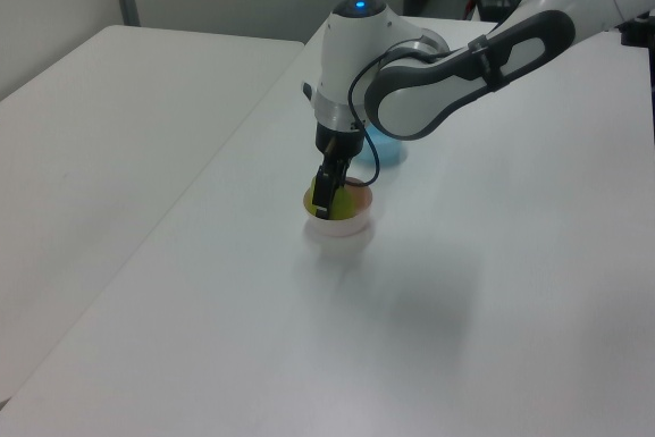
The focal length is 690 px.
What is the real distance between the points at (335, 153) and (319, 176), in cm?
4.2
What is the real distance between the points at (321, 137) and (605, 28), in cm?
40.5
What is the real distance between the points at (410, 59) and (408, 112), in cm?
7.4
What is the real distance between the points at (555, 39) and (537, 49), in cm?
2.2
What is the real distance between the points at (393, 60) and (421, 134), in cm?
10.1
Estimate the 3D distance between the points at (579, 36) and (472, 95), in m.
0.136
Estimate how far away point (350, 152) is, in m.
1.035
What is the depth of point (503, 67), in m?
0.813
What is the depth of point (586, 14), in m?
0.789
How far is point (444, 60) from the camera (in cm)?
83.7
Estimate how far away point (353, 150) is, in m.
1.035
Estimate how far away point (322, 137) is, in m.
1.028
